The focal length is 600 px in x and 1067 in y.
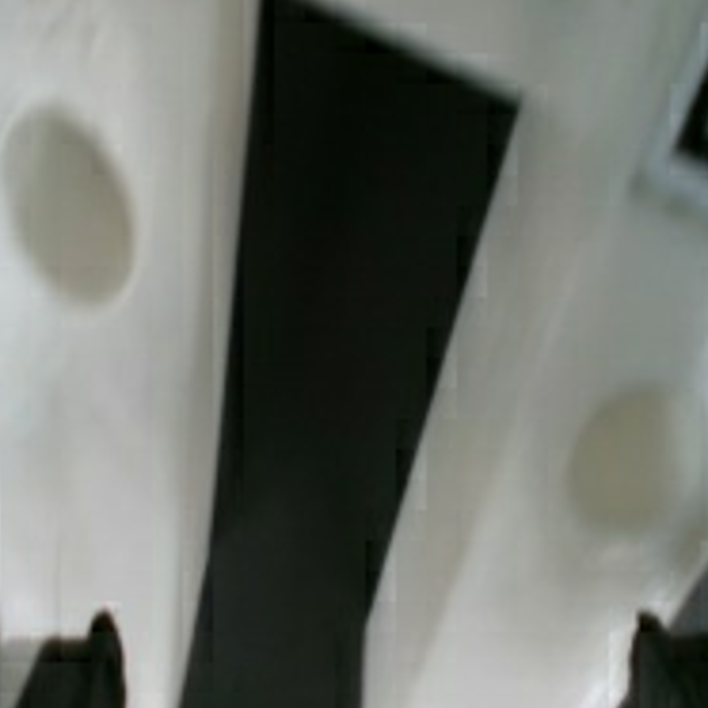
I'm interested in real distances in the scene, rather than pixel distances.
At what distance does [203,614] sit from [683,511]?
11.4cm

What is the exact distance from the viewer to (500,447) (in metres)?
0.081

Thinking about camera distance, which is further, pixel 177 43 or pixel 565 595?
pixel 565 595

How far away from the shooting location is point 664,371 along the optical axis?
70mm

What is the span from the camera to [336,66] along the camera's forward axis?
0.092 m

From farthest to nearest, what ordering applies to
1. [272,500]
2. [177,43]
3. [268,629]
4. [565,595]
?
[268,629], [272,500], [565,595], [177,43]

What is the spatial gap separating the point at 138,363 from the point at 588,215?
0.056 m

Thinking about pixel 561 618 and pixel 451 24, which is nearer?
pixel 451 24

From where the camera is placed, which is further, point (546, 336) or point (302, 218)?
point (302, 218)

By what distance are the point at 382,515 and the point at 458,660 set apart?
1.43 inches

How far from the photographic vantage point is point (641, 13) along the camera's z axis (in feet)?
0.196

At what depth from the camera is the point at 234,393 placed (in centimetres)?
12.1

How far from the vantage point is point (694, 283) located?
0.213 ft

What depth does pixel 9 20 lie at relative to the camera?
0.201ft

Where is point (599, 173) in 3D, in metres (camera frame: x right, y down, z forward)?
(0.026, -0.011, 0.065)

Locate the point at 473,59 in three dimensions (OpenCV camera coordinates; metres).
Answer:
(0.013, -0.018, 0.066)

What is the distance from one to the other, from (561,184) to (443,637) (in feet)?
0.148

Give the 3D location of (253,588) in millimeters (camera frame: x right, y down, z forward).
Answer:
(-25, 33, 148)

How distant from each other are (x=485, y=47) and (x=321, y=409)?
0.065 meters

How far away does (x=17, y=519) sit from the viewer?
95 mm

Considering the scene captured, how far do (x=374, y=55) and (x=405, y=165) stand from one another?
1.2cm

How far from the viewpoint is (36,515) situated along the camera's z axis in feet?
0.309

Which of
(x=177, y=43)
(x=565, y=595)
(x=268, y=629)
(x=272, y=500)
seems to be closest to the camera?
(x=177, y=43)
